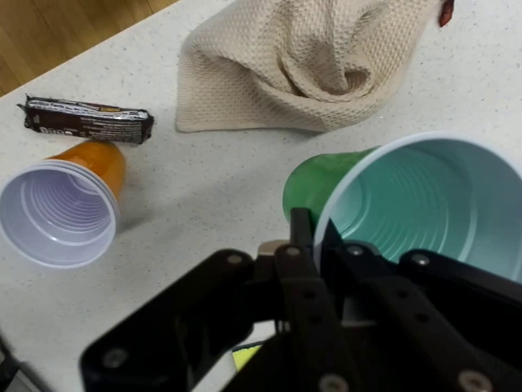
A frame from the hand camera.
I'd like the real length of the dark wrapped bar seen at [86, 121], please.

About 4.9 in.

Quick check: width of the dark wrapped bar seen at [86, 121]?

About 1.5 in.

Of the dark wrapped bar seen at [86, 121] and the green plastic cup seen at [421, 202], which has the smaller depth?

The green plastic cup.

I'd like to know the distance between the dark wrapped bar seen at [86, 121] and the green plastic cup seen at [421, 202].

About 12.5 in.

